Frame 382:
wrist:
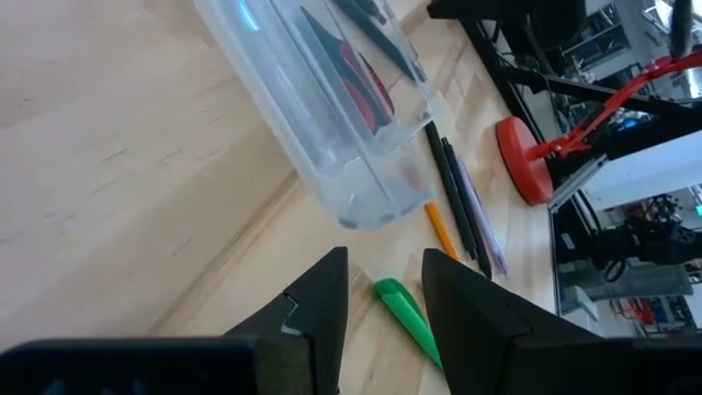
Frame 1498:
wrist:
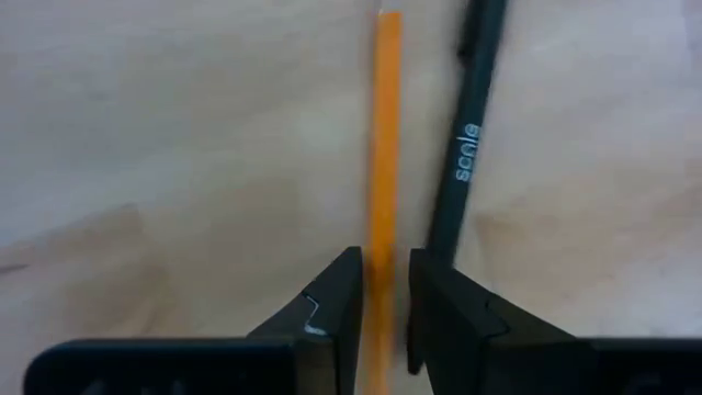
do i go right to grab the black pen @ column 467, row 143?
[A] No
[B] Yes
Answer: [B]
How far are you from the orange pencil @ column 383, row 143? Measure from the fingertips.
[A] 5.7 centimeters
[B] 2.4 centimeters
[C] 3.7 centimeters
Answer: [C]
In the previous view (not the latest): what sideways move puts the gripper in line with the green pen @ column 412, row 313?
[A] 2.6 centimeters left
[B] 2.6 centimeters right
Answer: [B]
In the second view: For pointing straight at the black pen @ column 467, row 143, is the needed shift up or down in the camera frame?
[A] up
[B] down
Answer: [A]
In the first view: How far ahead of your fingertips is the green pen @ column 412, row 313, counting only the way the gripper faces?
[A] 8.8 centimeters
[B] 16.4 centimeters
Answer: [A]
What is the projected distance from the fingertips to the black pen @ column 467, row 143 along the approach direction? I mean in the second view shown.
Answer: 1.4 centimeters
